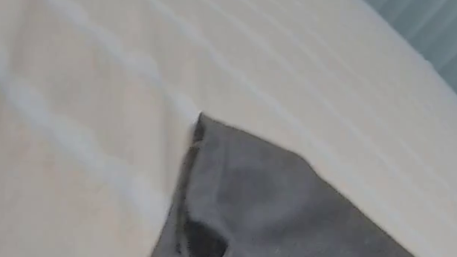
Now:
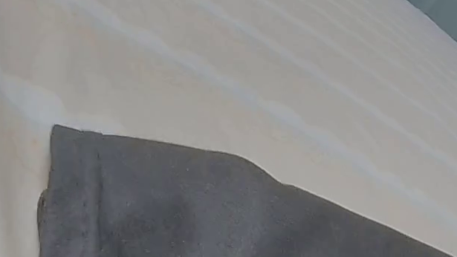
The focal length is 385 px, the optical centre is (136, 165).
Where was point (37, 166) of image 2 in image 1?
[183, 136]
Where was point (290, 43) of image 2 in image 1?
[338, 103]
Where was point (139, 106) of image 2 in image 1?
[236, 118]
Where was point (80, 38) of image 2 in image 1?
[203, 68]
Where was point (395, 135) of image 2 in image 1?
[406, 187]
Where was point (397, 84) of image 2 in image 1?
[419, 153]
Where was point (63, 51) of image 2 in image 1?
[194, 74]
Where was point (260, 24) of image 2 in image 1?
[318, 84]
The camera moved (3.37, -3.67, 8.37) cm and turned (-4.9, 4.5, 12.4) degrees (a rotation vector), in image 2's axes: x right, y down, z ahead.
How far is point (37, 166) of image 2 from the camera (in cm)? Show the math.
Match in image 1: (183, 136)
Lens distortion: small
Corrected for the turn = (183, 136) rotated by (4.9, -4.5, -12.4) degrees = (142, 97)
Shift in x = 142 - 37 = 105 px
Pixels from centre = 142 - 136 = 6 px
Depth = (focal length * move right - pixels from centre * move ahead) / shift = (385 * 3.37 - 6 * 8.37) / 105 = (1297.45 - 50.22) / 105 = 1247.23 / 105 = 11.9 cm
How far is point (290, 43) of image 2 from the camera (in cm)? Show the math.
Match in image 1: (338, 103)
Lens distortion: too large to triangulate
Depth ≈ 26.7 cm
